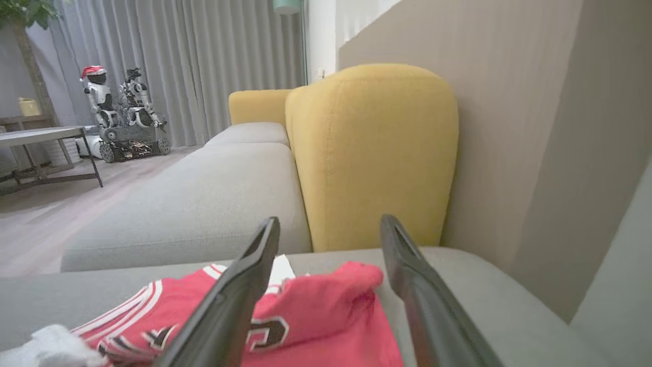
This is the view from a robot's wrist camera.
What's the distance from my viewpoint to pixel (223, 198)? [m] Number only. 0.68
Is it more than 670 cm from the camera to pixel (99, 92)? no
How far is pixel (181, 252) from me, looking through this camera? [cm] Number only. 55
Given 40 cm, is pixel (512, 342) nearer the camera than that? yes
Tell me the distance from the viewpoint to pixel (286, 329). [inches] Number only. 9
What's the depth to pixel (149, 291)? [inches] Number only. 13
